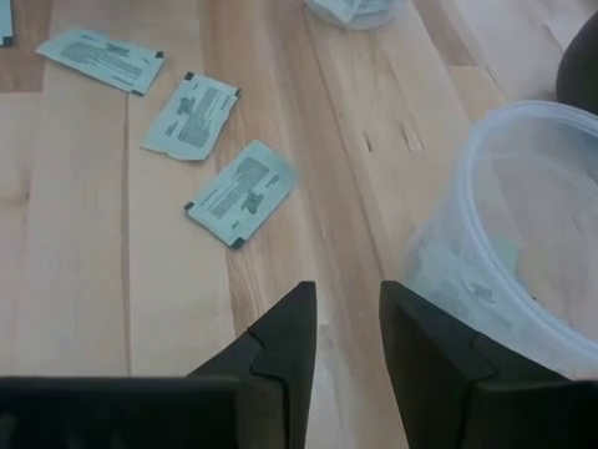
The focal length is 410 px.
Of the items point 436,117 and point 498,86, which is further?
point 498,86

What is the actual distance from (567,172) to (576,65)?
14.2 cm

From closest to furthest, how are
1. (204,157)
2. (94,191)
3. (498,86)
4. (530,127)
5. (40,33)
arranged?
(530,127), (94,191), (204,157), (40,33), (498,86)

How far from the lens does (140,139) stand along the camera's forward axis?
0.221 metres

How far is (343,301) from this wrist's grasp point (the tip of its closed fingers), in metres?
0.092

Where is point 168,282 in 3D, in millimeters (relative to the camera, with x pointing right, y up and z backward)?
(-60, -27, -187)

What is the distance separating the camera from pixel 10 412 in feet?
0.121

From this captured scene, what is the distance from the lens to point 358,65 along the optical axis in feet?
0.928

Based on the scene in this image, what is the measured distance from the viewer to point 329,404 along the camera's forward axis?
0.175 meters

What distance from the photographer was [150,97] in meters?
0.235

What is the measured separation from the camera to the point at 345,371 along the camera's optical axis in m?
0.183

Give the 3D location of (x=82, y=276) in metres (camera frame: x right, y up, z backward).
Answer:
(-0.096, -0.023, -0.182)

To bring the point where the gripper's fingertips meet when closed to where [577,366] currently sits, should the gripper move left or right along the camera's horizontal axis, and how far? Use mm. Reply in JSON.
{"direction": "right", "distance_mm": 71}

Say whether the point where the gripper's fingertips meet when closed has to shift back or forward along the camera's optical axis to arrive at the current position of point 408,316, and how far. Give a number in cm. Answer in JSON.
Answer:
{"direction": "back", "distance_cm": 2.6}

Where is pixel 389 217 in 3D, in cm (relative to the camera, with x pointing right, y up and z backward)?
(5.1, 0.4, -22.7)

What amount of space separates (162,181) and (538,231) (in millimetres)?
222

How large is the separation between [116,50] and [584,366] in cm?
27.6

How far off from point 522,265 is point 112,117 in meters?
0.245

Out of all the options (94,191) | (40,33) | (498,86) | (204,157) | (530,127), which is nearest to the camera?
(530,127)

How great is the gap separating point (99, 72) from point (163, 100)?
4.0cm

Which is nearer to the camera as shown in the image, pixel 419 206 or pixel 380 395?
pixel 380 395

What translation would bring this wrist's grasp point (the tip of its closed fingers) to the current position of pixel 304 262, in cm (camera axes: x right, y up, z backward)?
(-1.1, 0.0, -9.6)

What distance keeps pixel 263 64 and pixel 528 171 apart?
0.173 metres

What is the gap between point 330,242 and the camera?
0.212 metres

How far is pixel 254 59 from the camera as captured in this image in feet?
0.875

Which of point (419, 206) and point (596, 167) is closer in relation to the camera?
point (596, 167)

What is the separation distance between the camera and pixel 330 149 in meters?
0.243
